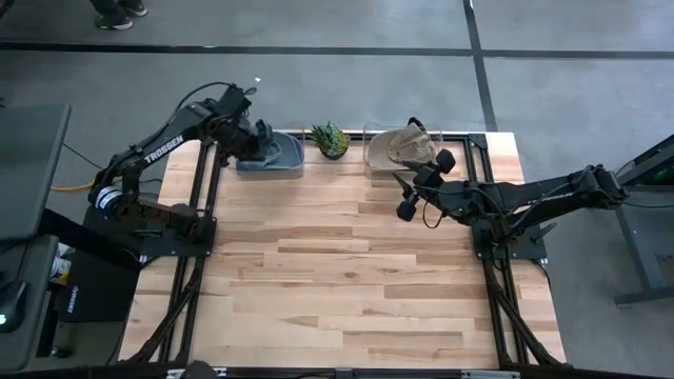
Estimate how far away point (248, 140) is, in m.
0.892
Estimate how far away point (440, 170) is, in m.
0.791
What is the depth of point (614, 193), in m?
0.701
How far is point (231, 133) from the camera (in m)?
0.842
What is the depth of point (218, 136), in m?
0.825
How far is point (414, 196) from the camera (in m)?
0.791
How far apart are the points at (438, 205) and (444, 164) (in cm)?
9.8
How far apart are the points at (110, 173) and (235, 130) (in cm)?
29.2
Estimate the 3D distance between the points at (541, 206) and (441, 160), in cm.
29.6
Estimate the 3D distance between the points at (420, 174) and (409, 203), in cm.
7.7
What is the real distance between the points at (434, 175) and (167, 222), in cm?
66.6
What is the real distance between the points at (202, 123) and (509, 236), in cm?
81.7
